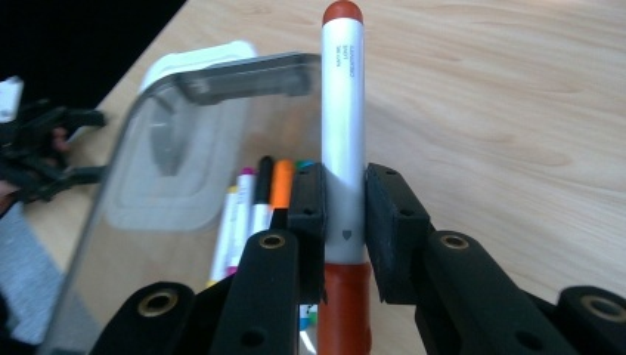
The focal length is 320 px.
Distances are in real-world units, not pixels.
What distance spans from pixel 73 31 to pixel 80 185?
0.347 meters

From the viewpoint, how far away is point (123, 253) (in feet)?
1.126

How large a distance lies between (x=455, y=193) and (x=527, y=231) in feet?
0.187

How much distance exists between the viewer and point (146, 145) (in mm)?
245

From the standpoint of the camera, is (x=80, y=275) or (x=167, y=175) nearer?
(x=80, y=275)

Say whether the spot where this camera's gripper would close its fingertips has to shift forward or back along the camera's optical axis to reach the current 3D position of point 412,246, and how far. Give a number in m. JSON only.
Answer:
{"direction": "back", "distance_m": 0.038}

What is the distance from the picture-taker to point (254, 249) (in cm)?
6.8

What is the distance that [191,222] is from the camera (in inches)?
12.79

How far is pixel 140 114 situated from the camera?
229 millimetres

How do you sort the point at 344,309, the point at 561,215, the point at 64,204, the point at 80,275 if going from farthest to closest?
the point at 64,204, the point at 561,215, the point at 80,275, the point at 344,309

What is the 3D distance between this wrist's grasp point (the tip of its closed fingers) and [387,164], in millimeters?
188

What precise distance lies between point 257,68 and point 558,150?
0.239m

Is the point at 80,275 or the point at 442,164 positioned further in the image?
the point at 442,164

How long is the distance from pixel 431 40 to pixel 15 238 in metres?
1.842

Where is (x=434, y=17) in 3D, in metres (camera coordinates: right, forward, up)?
(0.129, 0.337, 0.169)

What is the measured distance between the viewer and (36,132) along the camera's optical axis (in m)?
0.374

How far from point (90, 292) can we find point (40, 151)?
0.294 meters

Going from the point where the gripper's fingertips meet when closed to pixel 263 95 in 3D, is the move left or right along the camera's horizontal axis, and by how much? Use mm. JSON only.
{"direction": "left", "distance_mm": 44}

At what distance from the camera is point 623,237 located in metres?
0.218

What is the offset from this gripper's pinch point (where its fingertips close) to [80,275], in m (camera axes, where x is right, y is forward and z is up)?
(-0.148, 0.078, -0.053)

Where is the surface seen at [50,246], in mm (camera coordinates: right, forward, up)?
(-316, 385, -84)

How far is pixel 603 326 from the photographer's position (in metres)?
0.050

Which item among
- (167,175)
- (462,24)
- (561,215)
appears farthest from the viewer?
(167,175)

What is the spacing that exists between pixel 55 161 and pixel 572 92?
0.570 m

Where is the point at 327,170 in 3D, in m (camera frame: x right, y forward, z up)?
(0.005, 0.100, 0.002)

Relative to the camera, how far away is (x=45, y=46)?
563 mm

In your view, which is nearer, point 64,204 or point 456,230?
point 456,230
